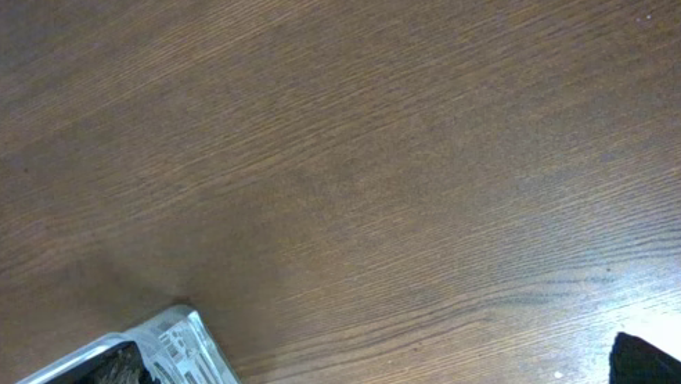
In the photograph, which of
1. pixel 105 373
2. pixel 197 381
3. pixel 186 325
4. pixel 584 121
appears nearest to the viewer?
pixel 105 373

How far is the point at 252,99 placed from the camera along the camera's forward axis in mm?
360

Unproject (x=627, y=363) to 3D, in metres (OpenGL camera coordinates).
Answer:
(0.055, -0.033, -0.082)

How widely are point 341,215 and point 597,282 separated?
0.660 ft

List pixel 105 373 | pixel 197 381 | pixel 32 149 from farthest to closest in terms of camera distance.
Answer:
1. pixel 32 149
2. pixel 197 381
3. pixel 105 373

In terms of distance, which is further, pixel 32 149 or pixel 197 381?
pixel 32 149

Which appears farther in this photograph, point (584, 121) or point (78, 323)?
point (78, 323)

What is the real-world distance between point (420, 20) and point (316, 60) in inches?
3.28

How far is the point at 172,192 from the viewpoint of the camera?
381 mm

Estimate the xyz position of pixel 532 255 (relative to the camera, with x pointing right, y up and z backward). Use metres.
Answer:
(0.146, -0.048, -0.334)

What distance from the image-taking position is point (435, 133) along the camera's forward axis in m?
0.34

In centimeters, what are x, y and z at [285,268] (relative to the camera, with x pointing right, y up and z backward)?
(-4.4, -6.3, -37.0)

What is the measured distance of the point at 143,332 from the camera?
1.080 ft

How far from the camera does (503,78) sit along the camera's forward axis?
325mm

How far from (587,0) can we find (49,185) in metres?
0.46

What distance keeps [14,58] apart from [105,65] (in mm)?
86

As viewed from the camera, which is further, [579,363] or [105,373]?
[579,363]

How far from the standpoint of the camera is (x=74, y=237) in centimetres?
40.3

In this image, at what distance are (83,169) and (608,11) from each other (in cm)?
43.1

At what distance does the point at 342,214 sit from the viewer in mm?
357

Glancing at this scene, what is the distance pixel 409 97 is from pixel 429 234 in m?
0.11

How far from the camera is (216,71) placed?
0.36 metres

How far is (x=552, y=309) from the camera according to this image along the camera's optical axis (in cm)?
33.6
